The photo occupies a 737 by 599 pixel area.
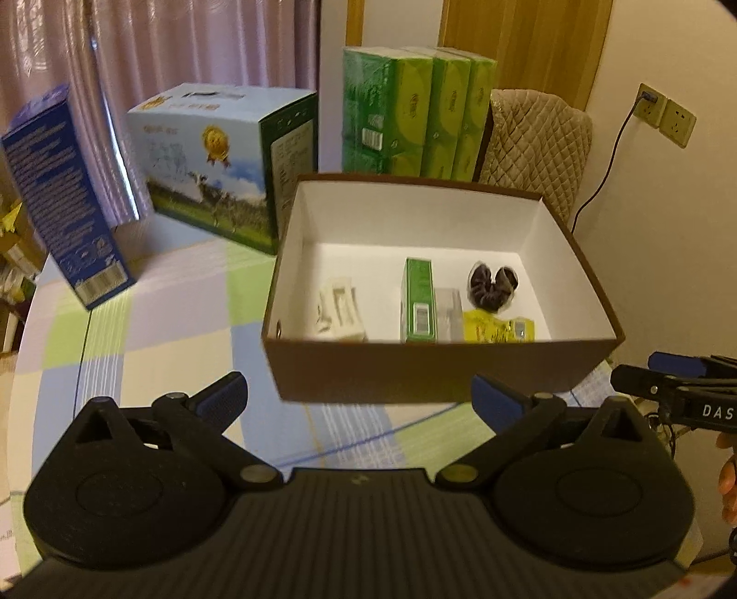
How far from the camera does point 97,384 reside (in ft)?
1.024

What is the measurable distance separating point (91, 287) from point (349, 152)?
40.8cm

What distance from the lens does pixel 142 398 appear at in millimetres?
313

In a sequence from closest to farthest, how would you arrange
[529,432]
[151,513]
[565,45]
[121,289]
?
[151,513]
[529,432]
[121,289]
[565,45]

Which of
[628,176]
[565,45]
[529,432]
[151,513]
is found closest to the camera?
[151,513]

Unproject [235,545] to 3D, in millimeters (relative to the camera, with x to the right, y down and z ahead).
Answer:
(-19, 39, 40)

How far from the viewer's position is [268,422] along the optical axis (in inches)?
12.49

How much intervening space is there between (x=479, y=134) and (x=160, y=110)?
1.660ft

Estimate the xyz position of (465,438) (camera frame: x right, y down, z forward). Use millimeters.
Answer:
(107, 149, 317)

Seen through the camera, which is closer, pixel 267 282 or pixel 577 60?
pixel 267 282

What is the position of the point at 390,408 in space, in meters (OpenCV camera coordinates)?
(0.031, 0.118, 0.338)

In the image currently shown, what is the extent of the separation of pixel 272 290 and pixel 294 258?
13.0cm

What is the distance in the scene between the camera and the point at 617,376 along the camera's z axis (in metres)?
0.179

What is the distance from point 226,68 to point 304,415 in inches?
49.64

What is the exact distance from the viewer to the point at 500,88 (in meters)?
0.572

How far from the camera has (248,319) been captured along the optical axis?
0.398 meters

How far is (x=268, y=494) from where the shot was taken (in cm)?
5.3

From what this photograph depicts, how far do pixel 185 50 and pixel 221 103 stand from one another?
3.180 feet

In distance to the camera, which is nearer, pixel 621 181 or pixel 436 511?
pixel 436 511

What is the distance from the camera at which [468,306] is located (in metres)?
0.432

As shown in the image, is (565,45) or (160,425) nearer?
(160,425)

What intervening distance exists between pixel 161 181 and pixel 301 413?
16.09 inches

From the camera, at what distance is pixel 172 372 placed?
0.340 meters
